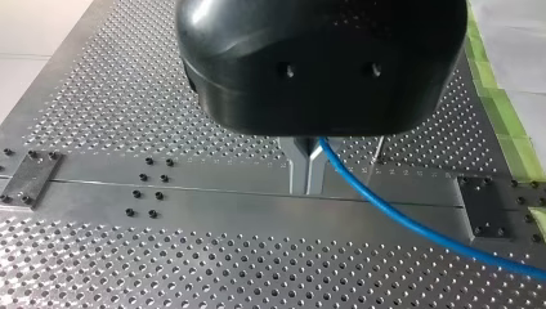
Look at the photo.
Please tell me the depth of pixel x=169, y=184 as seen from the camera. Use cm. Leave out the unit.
55.1

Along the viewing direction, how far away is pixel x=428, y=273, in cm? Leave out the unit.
47.2

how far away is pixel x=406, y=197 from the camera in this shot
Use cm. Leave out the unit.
54.5

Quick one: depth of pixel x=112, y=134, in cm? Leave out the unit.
61.3

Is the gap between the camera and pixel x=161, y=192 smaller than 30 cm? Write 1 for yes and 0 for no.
0

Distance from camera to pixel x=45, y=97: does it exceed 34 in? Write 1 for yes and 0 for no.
0

